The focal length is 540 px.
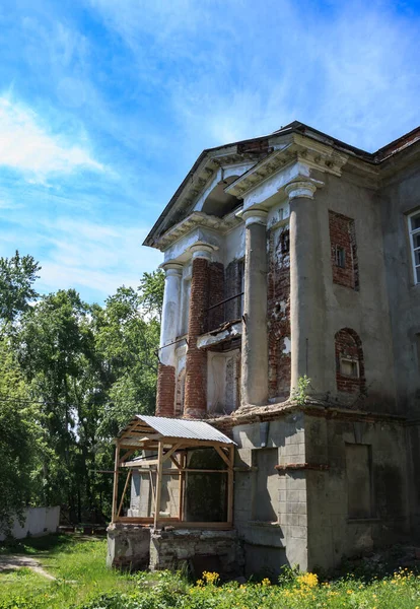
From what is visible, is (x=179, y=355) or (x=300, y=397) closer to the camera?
(x=300, y=397)

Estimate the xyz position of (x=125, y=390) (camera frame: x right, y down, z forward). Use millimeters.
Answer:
(-5026, 5086, 32281)

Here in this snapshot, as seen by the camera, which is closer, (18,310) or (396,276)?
(396,276)

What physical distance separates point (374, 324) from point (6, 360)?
1727cm

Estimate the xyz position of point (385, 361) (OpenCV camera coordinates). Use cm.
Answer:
(493, 161, 1532)

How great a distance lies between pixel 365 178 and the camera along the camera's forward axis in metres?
16.7

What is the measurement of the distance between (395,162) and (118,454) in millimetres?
12205

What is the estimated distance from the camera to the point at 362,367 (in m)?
14.8

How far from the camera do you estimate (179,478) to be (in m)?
17.2

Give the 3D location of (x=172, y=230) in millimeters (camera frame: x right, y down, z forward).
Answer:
(-1433, -2847, 21062)

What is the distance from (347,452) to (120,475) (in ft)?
85.0

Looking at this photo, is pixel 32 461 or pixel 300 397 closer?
pixel 300 397

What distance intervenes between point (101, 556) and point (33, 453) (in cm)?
707

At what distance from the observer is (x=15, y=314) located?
40156 mm

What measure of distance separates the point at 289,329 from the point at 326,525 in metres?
5.14

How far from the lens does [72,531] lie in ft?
105

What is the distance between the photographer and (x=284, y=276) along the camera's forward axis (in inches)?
625

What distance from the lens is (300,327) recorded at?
45.3 ft

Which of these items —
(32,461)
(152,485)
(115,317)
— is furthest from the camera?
(115,317)

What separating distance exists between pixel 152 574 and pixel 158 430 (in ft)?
10.7

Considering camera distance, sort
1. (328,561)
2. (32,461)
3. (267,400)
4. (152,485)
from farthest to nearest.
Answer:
(32,461) → (152,485) → (267,400) → (328,561)

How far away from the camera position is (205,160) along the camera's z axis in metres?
19.7

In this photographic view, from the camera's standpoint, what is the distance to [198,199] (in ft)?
68.1
